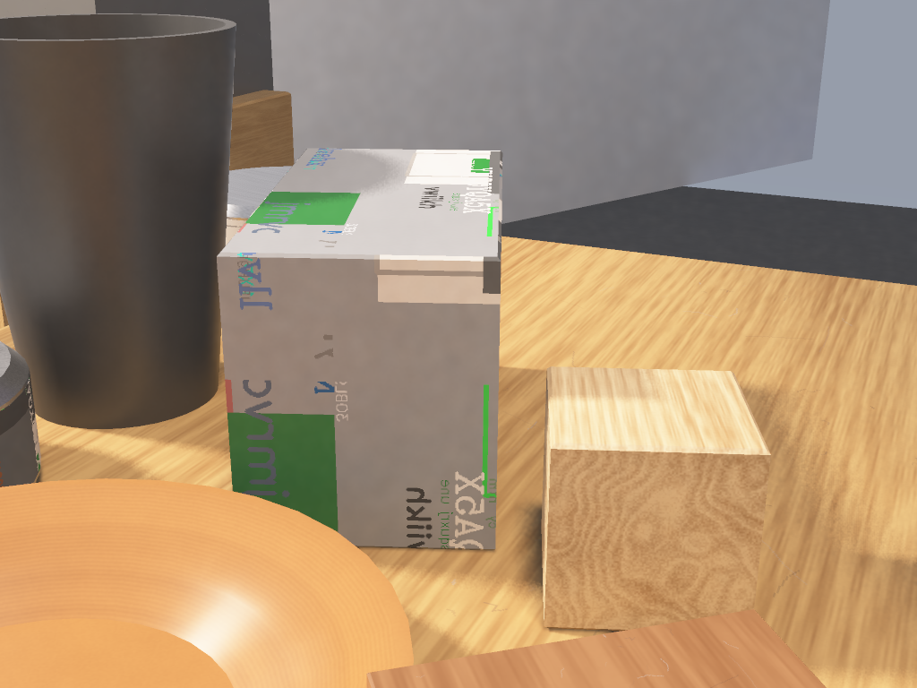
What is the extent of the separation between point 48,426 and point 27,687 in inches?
5.33

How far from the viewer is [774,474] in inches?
12.64

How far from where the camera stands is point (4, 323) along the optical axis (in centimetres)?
148.9

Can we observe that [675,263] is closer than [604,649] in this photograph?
No

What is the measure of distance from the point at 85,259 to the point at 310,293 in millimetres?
94

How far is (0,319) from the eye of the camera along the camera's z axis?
4.880 ft

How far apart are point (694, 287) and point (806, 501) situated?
0.19 metres

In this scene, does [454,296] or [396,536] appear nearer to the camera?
[454,296]

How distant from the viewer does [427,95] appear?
388.4 centimetres

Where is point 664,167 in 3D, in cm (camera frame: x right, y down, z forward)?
(84.4, -71.9, 476.4)

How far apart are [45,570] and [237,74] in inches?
71.26

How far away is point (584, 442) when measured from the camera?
0.24m

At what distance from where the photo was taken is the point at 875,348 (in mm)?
415

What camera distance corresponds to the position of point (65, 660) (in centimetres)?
23.3

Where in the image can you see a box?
(370, 345)

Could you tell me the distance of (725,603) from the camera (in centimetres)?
24.6

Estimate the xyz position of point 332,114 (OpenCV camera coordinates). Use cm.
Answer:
(-39.6, -72.2, 366.5)

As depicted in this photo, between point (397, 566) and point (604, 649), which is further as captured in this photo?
point (397, 566)
